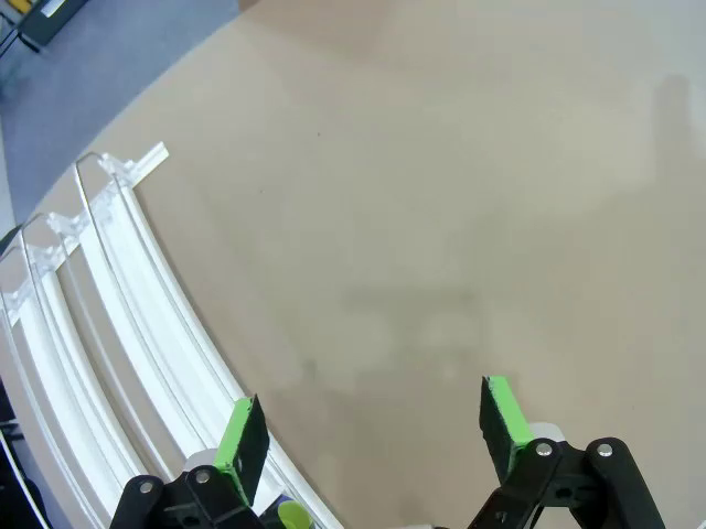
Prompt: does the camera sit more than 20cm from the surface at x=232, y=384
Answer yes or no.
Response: Yes.

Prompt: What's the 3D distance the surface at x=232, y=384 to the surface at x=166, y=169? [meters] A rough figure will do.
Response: Around 0.17m.

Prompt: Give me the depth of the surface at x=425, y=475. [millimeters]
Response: Around 227mm.

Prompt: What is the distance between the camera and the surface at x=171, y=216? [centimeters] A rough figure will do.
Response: Around 28cm.

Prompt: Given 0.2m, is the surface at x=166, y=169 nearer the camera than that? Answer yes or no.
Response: No.

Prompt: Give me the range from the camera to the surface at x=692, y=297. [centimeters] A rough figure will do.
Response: Around 21cm.

